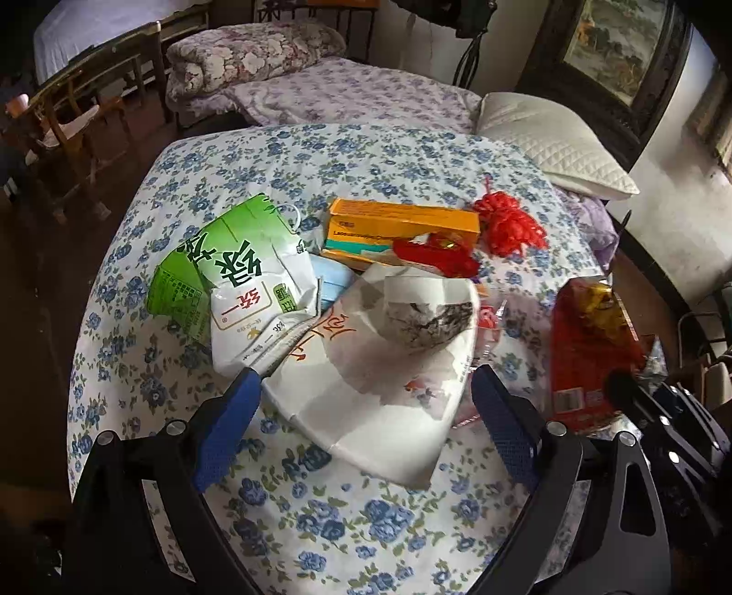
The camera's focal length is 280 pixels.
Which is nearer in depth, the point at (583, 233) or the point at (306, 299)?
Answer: the point at (306, 299)
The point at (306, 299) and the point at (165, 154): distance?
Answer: ~28.4 cm
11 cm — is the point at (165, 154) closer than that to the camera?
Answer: no
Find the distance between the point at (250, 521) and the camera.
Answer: ~10.1 cm
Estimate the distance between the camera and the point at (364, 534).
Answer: ~10.6 cm
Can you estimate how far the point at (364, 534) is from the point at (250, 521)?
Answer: ~6.0 cm
